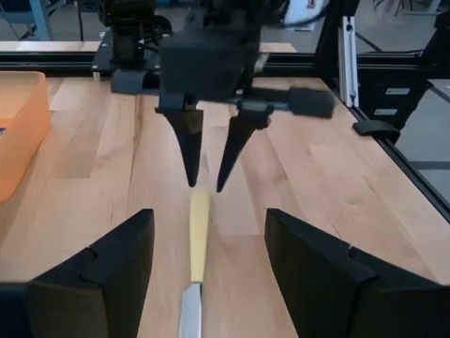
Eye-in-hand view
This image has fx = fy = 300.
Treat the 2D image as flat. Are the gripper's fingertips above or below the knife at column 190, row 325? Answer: above
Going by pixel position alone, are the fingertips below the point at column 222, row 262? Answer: no
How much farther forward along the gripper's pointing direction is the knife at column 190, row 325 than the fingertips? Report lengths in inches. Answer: about 3.1in
